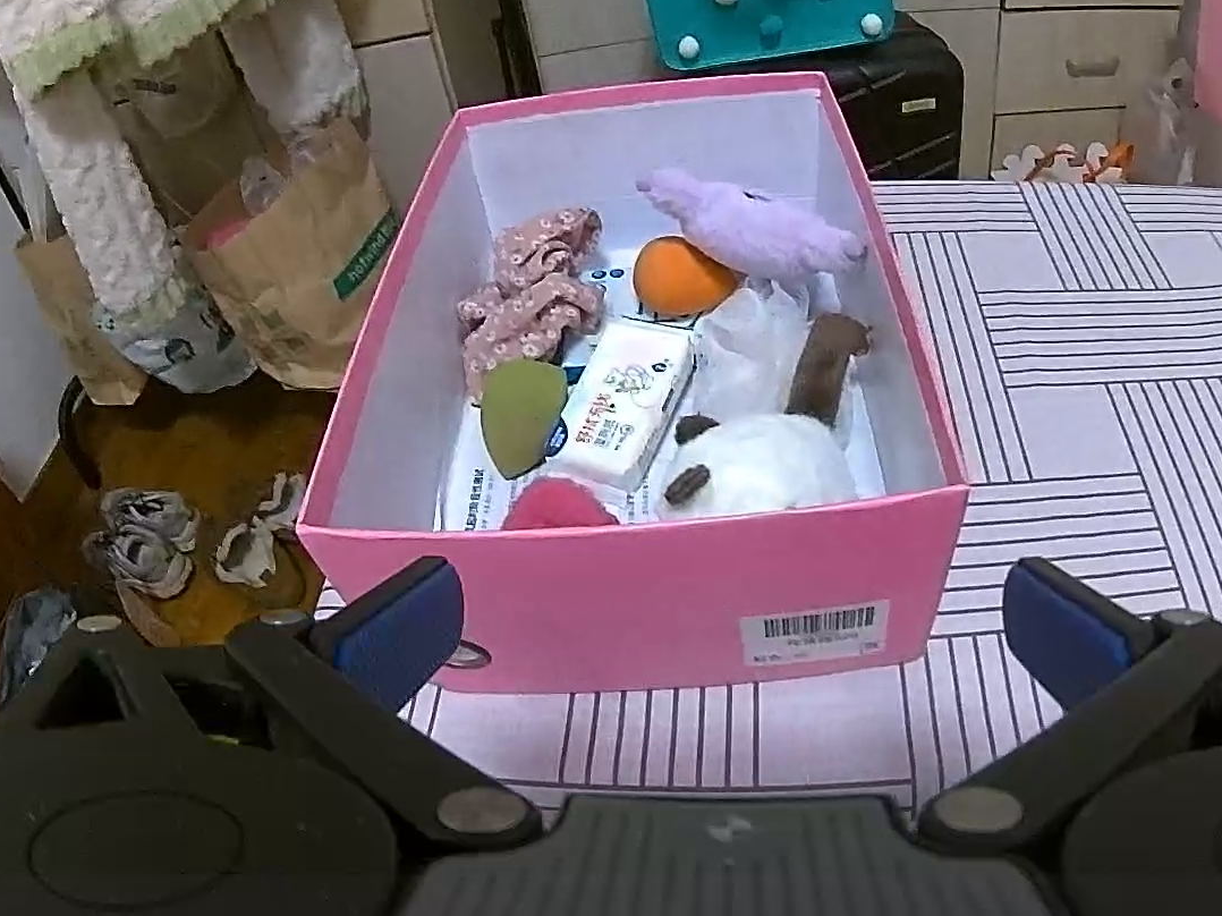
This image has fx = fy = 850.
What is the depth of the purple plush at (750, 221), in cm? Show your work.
True size: about 3.7 cm
Edge pixels: (736, 271), (759, 191)
Size in pixels = sqrt((759 - 736)^2 + (271 - 191)^2) = 83 px
Depth = focal length * true size / size in pixels = 850 * 3.7 / 83 = 37.9 cm
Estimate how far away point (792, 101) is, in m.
0.429
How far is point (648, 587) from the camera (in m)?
0.242
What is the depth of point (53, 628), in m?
0.688
